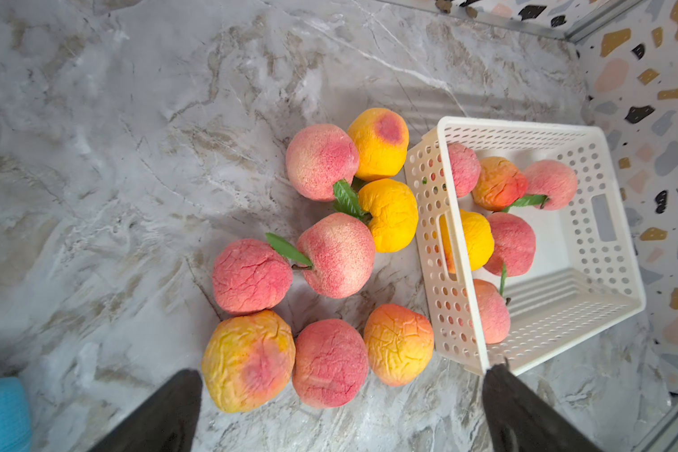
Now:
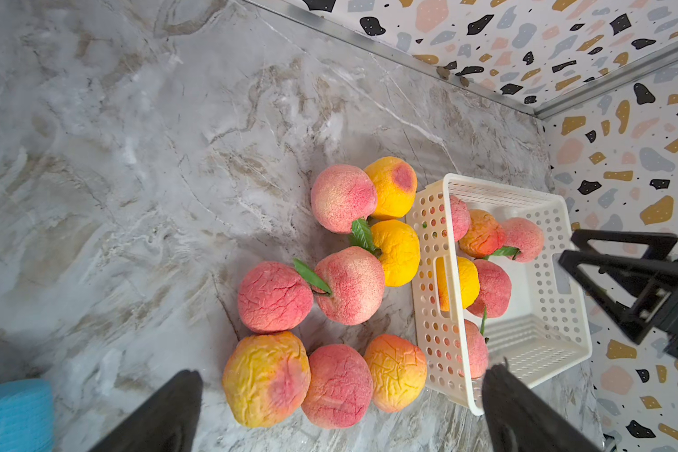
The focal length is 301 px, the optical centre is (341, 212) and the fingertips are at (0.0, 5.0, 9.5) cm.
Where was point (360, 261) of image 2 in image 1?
[339, 228]
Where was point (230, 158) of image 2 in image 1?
[193, 134]
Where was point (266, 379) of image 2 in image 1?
[238, 363]
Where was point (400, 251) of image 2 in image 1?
[391, 212]
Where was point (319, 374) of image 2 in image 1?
[305, 352]
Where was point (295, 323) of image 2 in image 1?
[272, 301]
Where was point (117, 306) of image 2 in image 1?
[88, 300]
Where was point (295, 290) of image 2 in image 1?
[265, 266]
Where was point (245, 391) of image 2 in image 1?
[217, 377]
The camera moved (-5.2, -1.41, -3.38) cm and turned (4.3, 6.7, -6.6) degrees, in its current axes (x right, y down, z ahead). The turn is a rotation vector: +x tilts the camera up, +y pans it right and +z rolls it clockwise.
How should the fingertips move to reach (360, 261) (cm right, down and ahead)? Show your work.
In image 1: (339, 228)
Lens distortion: small
With the camera's turn undone = (339, 228) rotated by (-4.3, -6.7, 6.6) degrees = (300, 249)
Parallax in x = 300 - 360 = -60 px
Pixels from centre = 300 - 341 = -41 px
Depth = (focal length · move right - pixels from centre · move ahead) / parallax = (301 · (-5.2) - (-41) · (-3.38)) / (-60) = (-1565.2 - 138.58) / (-60) = -1703.78 / (-60) = 28.4 cm
Right of the camera ≈ 1.7 cm
Down from the camera ≈ 4.4 cm
Offset = (right, down, depth) - fingertips = (1.7, 4.4, 28.4) - (0.0, 5.0, 9.5) = (1.7, -0.6, 18.9) cm
Would closing now pinch that exact spot? no
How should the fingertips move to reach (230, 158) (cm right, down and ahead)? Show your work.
In image 1: (193, 134)
Lens distortion: small
With the camera's turn undone = (193, 134) rotated by (-4.3, -6.7, 6.6) degrees = (159, 134)
Parallax in x = 159 - 230 = -71 px
Pixels from centre = 159 - 341 = -182 px
Depth = (focal length · move right - pixels from centre · move ahead) / parallax = (301 · (-5.2) - (-182) · (-3.38)) / (-71) = (-1565.2 - 615.16) / (-71) = -2180.36 / (-71) = 30.7 cm
Right of the camera ≈ -11.4 cm
Down from the camera ≈ -5.2 cm
Offset = (right, down, depth) - fingertips = (-11.4, -5.2, 30.7) - (0.0, 5.0, 9.5) = (-11.4, -10.2, 21.2) cm
Would closing now pinch that exact spot? no
